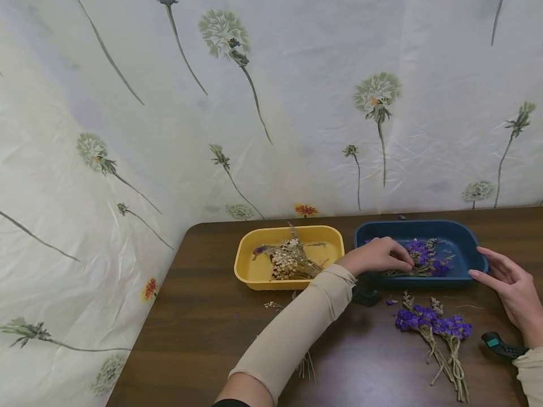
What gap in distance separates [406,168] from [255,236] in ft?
1.291

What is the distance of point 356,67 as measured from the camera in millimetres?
473

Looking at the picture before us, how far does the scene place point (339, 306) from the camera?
44.6 cm

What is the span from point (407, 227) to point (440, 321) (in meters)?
0.244

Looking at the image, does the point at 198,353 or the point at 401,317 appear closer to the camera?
the point at 401,317

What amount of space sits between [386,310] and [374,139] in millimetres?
387

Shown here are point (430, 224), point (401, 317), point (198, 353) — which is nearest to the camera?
point (401, 317)

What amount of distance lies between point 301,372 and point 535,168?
68.2 cm

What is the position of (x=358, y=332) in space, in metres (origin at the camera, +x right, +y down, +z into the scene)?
(0.167, 0.272, 0.525)

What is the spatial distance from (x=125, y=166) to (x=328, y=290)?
0.524 meters

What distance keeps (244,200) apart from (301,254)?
0.237m

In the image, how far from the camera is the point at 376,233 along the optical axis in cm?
69.9

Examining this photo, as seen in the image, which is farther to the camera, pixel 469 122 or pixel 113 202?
pixel 113 202

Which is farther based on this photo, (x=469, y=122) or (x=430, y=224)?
(x=430, y=224)

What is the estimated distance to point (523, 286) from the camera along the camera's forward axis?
0.458m

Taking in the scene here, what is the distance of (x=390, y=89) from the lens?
492 millimetres

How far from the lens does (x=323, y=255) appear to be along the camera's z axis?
2.182 feet

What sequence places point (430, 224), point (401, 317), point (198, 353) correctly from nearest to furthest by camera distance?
point (401, 317)
point (198, 353)
point (430, 224)

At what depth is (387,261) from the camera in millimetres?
489

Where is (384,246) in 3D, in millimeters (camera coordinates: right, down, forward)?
(204, 87, 497)

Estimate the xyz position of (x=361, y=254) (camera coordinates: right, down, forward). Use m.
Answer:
(0.155, 0.098, 0.477)

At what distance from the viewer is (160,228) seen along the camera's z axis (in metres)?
0.743

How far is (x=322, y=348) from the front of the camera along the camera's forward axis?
511 millimetres
